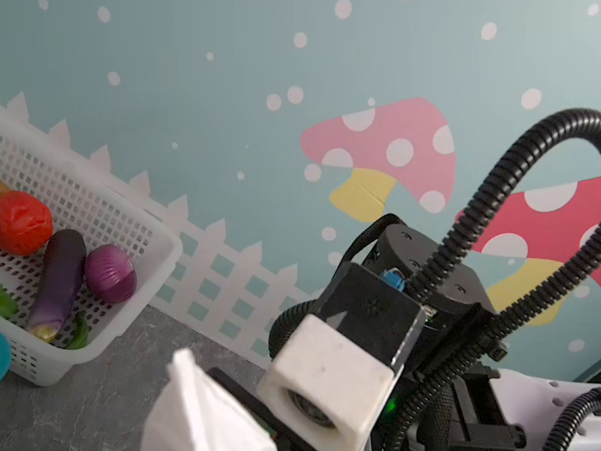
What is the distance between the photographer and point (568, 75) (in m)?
0.469

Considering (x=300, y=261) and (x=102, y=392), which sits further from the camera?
(x=300, y=261)

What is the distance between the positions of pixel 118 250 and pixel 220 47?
0.274m

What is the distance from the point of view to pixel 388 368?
4.50 inches

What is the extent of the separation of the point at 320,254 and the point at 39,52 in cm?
43.1

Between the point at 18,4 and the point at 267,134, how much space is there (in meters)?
0.327

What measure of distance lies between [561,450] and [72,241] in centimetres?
55.9

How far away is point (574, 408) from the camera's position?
238mm

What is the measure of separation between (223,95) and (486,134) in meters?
0.313

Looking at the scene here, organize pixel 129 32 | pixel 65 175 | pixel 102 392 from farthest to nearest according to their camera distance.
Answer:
pixel 65 175, pixel 129 32, pixel 102 392

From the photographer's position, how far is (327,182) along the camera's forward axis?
21.44 inches

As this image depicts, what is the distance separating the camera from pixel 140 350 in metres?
0.531

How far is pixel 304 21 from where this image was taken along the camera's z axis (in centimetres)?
47.9

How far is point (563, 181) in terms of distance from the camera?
512 millimetres

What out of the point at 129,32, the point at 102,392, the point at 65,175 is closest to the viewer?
the point at 102,392

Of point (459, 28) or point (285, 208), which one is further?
point (285, 208)

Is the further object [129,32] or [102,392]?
[129,32]

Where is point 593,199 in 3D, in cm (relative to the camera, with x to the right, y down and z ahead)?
(35.0, -2.6, 51.6)

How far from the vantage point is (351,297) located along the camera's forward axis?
0.124 metres

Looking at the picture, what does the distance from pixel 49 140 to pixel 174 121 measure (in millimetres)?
187

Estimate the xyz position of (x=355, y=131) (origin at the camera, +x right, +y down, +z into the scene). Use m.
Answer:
(0.065, -0.103, 0.516)

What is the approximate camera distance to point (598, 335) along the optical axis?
59.0 cm

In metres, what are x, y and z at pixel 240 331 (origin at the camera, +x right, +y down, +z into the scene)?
(-0.098, 0.163, 0.658)
